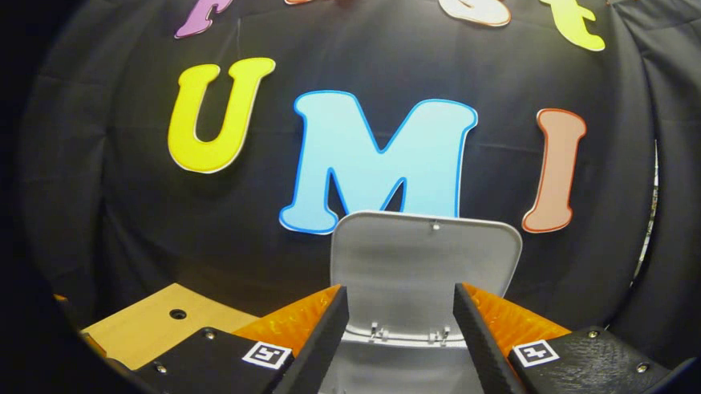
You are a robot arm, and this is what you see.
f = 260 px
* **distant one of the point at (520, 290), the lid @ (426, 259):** point at (520, 290)
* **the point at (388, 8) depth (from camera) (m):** 0.42
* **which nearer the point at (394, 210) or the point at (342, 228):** point at (342, 228)
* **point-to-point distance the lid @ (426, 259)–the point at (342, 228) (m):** 0.09
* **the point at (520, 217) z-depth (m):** 0.41
